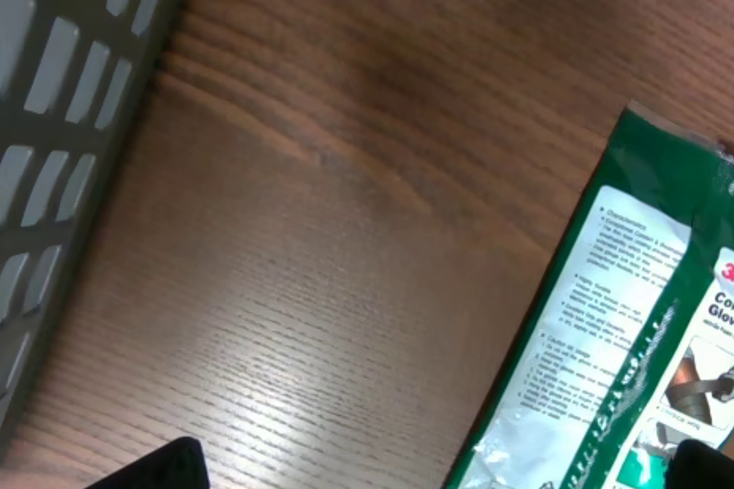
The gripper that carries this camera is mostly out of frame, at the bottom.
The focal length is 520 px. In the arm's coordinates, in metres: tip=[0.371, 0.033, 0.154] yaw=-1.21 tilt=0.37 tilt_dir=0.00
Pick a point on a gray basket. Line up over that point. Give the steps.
Gray basket: pixel (37, 64)
Where the gripper would land: (385, 318)
Gap right in the picture ≈ -0.098 m
Gap up in the picture ≈ 0.086 m
Picture right, in the arm's axes = (cos(yaw), sin(yaw)) = (cos(-1.21), sin(-1.21)) = (0.353, -0.936)
Picture up, in the arm's axes = (-sin(yaw), cos(yaw)) = (0.936, 0.353)
Move = gap right × picture right + gap up × picture up = -0.098 × (0.353, -0.936) + 0.086 × (0.936, 0.353) = (0.046, 0.122) m
Target = tip + move = (0.371, 0.033) + (0.046, 0.122) = (0.417, 0.155) m
Distance to move = √(0.046² + 0.122²) = 0.130 m
Lined up already (within 0.02 m)? 0.130 ≥ 0.02, so no
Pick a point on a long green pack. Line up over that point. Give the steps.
Long green pack: pixel (690, 266)
Where the gripper would land: (385, 318)
Gap right in the picture ≈ 0.149 m
Gap up in the picture ≈ 0.027 m
Picture right, in the arm's axes = (cos(yaw), sin(yaw)) = (cos(-1.21), sin(-1.21)) = (0.353, -0.936)
Picture up, in the arm's axes = (-sin(yaw), cos(yaw)) = (0.936, 0.353)
Move = gap right × picture right + gap up × picture up = 0.149 × (0.353, -0.936) + 0.027 × (0.936, 0.353) = (0.078, -0.130) m
Target = tip + move = (0.371, 0.033) + (0.078, -0.130) = (0.449, -0.097) m
Distance to move = √(0.078² + (-0.130)²) = 0.152 m
Lined up already (within 0.02 m)? 0.152 ≥ 0.02, so no
